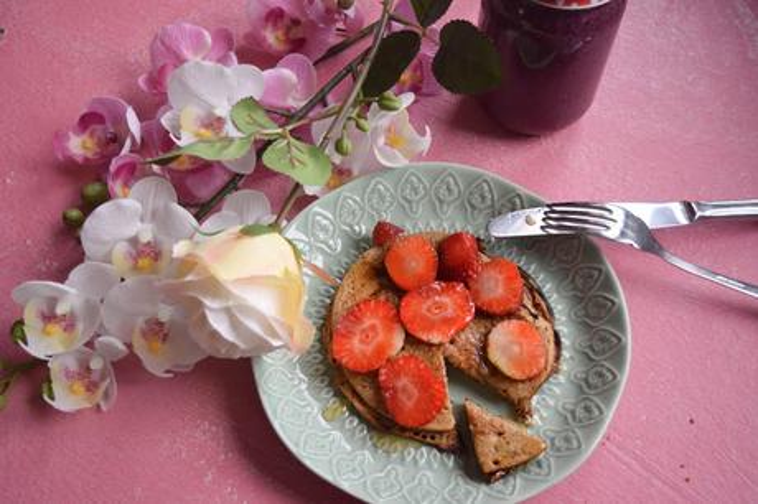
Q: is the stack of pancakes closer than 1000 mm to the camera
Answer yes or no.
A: yes
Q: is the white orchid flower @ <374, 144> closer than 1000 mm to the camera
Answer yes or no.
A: yes
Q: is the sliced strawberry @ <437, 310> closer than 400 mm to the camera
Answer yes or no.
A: no
